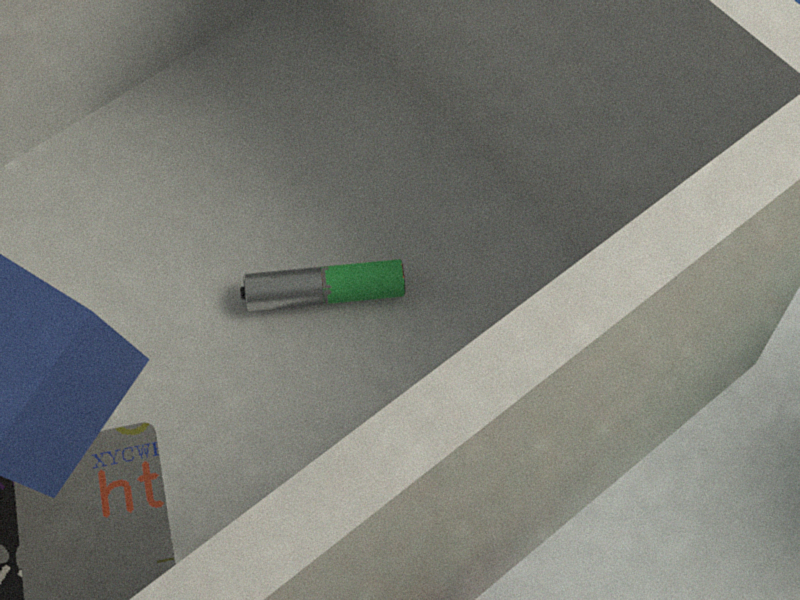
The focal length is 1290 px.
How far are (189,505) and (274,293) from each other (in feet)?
0.202

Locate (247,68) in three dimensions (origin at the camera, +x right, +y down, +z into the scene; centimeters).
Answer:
(-4.8, -7.2, 40.1)

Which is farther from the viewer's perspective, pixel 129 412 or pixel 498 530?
pixel 129 412

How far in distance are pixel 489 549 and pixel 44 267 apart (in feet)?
0.514

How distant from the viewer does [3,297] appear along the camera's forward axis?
258 millimetres

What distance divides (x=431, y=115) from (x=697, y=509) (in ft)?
0.467

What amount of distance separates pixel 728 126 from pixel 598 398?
7.0cm

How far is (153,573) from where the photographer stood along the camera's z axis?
1.056 feet

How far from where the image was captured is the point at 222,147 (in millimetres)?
387

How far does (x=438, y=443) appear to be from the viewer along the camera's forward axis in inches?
8.45

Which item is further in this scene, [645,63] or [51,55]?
[51,55]

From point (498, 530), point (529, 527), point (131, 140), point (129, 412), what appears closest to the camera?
point (498, 530)

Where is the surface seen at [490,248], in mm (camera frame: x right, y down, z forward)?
(26, -15, 370)

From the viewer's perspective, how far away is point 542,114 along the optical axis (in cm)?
34.3

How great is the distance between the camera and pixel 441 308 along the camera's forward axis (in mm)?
361

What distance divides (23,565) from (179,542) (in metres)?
0.039

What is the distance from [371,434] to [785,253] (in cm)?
11.5

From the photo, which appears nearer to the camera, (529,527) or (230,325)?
(529,527)

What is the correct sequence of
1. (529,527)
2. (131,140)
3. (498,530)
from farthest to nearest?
1. (131,140)
2. (529,527)
3. (498,530)

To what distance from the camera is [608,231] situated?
0.351 meters

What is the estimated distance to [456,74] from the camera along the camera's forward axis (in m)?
0.369

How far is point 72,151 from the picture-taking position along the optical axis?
0.385 meters

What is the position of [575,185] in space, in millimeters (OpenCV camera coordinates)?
(48, -31, 351)
